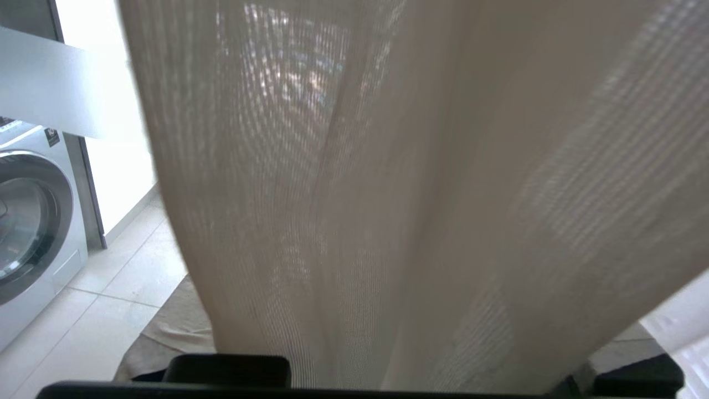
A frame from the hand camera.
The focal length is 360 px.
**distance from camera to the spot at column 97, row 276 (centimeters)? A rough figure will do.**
148 cm

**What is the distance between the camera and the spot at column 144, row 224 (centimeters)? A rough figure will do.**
177 cm

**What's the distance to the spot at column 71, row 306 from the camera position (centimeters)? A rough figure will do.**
135 cm

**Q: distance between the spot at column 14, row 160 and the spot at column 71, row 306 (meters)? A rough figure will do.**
0.64 m

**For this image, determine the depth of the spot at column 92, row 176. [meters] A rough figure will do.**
1.39 m

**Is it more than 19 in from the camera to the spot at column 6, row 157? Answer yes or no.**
Yes

